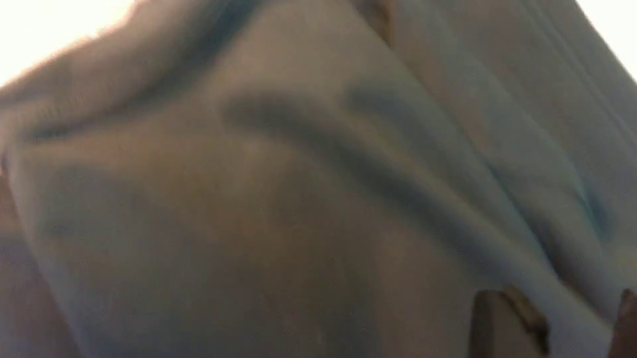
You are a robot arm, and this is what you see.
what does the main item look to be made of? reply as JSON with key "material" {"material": "fabric"}
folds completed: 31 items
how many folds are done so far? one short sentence 31 items have been folded so far.
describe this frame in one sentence A blurry close-up of wrinkled grayish fabric fills most of the view, with dark gripper tips at the lower right and bright white in the upper corners.
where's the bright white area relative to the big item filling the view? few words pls behind it, at the upper corners
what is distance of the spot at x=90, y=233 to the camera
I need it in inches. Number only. 8.5
